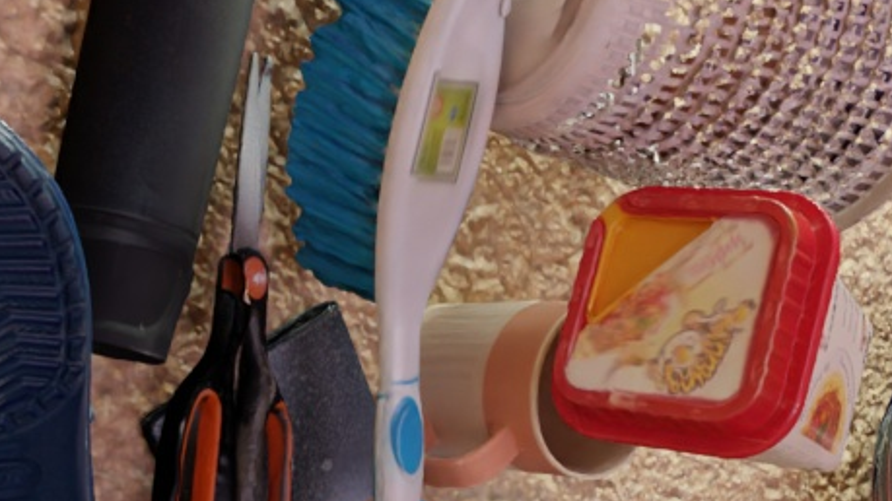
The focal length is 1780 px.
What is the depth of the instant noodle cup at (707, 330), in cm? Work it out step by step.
Edge pixels: (559, 330), (868, 330)
Physical size ≈ 13.6 cm
Size in pixels = 868 − 559 = 309 px
Distance from the camera = focal length × physical size ÷ size in pixels = 1780 × 13.6 ÷ 309 = 78.3 cm
